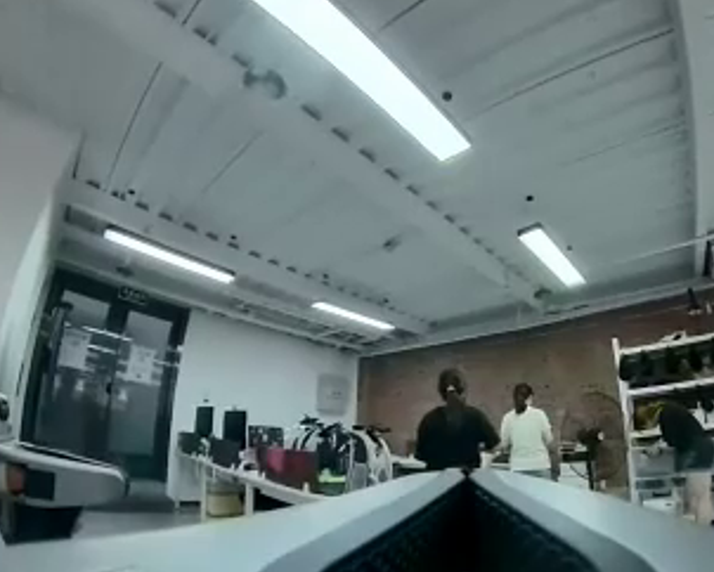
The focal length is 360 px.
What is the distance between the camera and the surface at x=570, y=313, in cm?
Close to 387.5 centimetres.
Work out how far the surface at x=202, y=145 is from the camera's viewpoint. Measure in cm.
That's 248.4 centimetres.
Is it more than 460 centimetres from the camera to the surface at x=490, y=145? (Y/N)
N
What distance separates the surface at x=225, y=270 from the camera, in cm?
The camera is 339.9 centimetres from the surface at x=225, y=270.
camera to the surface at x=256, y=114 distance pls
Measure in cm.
Maybe 193.0 centimetres.
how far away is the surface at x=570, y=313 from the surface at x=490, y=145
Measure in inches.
roughly 111.5 inches
